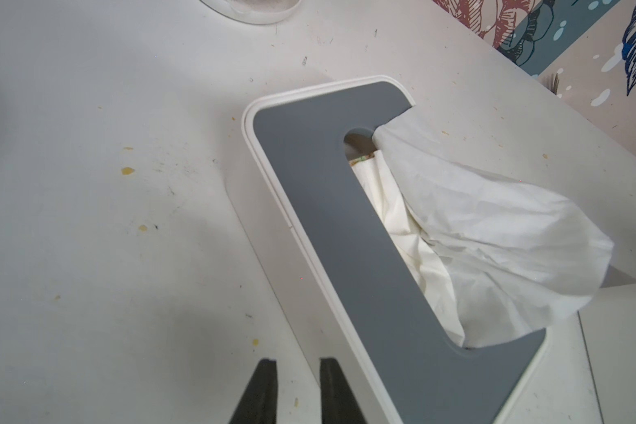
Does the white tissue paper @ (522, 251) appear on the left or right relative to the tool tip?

right

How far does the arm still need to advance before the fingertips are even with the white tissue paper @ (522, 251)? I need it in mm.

51 millimetres

